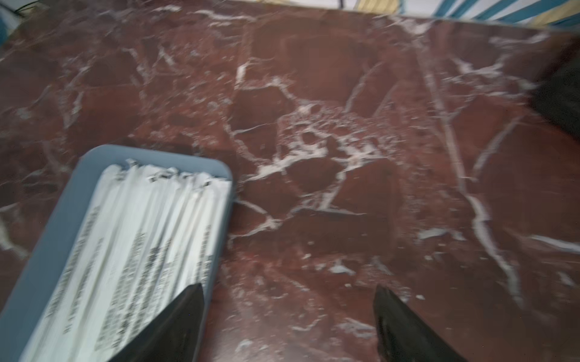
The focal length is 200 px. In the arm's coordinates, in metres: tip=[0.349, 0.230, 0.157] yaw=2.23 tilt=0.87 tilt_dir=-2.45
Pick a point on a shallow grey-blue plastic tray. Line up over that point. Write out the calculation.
Shallow grey-blue plastic tray: pixel (51, 253)
Going straight down, the gripper lands at: (291, 282)
Offset right in the picture ≈ -0.277 m
Offset up in the picture ≈ 0.026 m
Picture right, in the arm's axes = (cos(yaw), sin(yaw)) = (cos(2.23), sin(2.23)) = (-0.612, 0.790)
Picture up, in the arm's axes = (-sin(yaw), cos(yaw)) = (-0.790, -0.612)
Move = offset right · picture right + offset up · picture up = -0.277 · (-0.612, 0.790) + 0.026 · (-0.790, -0.612) = (0.149, -0.235) m
Goal = tip + move = (0.349, 0.230) + (0.149, -0.235) = (0.498, -0.005) m
Length of the move = √(0.149² + (-0.235)²) = 0.278 m
Already lined up (within 0.02 m)? 0.278 ≥ 0.02, so no
